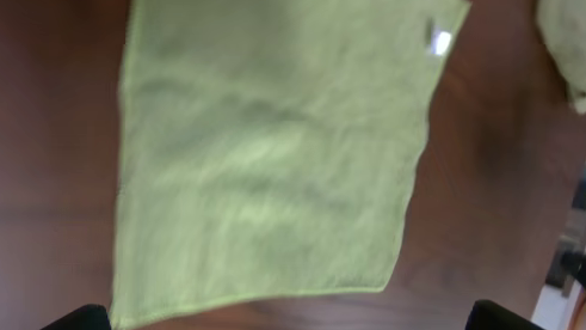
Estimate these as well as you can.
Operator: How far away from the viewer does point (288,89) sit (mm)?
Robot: The camera is 286 mm from point (288,89).
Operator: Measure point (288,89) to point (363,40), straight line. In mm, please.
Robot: About 88 mm.
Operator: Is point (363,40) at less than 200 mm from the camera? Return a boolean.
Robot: false
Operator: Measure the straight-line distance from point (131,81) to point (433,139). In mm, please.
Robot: It comes to 325 mm.
